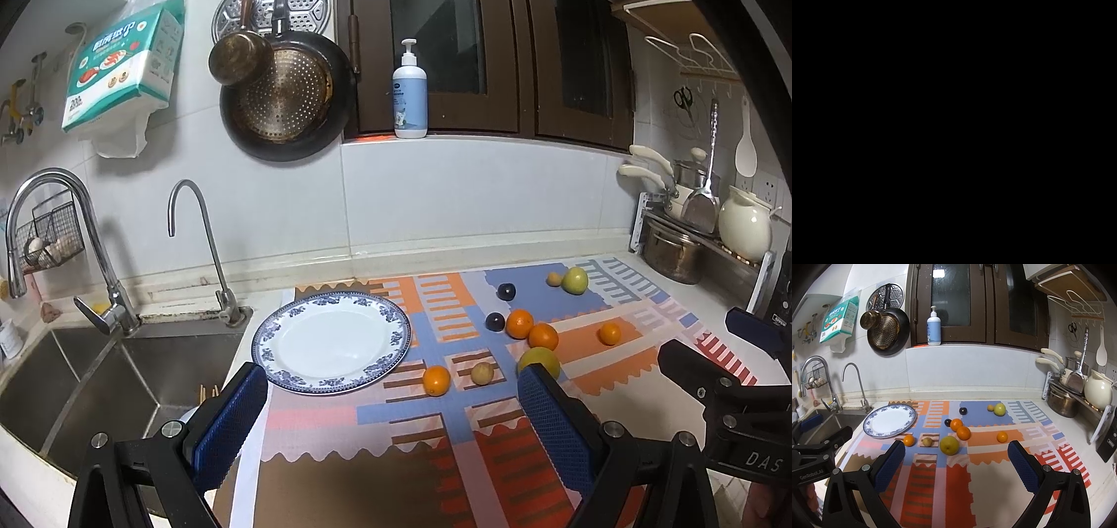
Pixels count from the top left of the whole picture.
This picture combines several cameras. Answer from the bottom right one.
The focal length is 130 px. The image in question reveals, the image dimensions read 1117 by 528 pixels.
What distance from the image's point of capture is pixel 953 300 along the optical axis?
0.454 m

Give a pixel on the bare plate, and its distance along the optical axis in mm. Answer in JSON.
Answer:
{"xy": [889, 421], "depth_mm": 424}

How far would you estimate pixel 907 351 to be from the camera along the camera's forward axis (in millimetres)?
493

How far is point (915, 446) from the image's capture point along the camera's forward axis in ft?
1.077

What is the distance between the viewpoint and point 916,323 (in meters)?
0.493

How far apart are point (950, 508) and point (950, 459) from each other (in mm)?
130

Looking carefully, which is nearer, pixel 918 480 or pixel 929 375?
pixel 918 480

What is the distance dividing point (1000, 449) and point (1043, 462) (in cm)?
13.8

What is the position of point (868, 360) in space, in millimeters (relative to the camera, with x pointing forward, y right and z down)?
(493, -446, -217)

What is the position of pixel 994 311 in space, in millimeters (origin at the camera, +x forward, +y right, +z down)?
(472, 183, -449)

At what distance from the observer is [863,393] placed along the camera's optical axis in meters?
0.474

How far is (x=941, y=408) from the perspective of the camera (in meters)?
0.516

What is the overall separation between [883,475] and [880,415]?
47.1 centimetres

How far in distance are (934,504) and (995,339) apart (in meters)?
0.669

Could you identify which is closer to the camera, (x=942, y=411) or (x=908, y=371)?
(x=942, y=411)

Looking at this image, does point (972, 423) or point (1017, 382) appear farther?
point (1017, 382)

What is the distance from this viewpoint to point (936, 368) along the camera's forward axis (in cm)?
54.0

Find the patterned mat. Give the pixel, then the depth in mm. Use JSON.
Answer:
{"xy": [995, 467], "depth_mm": 266}

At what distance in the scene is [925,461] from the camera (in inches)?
11.12
